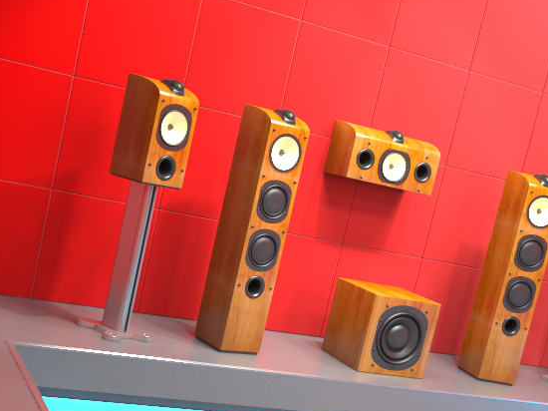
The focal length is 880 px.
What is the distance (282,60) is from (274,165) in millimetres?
762

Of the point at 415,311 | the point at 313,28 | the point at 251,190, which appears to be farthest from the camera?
the point at 313,28

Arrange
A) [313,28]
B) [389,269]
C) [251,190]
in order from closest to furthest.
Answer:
[251,190]
[313,28]
[389,269]

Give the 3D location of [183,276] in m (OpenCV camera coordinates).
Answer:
(-0.43, 0.34, 4.18)

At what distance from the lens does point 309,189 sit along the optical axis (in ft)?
14.4

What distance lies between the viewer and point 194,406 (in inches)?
144

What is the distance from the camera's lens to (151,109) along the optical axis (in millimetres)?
3438

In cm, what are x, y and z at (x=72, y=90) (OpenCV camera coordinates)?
(-88, -50, 385)

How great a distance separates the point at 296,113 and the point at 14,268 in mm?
1517

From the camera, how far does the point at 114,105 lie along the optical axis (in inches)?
155

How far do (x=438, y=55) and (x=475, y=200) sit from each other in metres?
0.81

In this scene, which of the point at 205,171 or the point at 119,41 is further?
the point at 205,171

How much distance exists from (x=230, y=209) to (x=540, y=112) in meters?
2.05

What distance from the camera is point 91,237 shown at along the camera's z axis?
3.97m

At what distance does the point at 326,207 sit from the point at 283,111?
868mm

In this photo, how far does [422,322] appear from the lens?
13.3 feet

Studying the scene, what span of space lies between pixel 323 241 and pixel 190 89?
1031 millimetres

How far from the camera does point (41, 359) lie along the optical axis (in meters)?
3.15

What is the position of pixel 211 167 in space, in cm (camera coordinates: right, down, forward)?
(-29, -18, 417)

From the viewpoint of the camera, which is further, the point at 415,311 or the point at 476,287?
the point at 476,287

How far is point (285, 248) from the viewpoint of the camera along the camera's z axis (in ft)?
14.4

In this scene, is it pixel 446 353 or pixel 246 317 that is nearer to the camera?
pixel 246 317

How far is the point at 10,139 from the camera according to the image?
12.3 ft
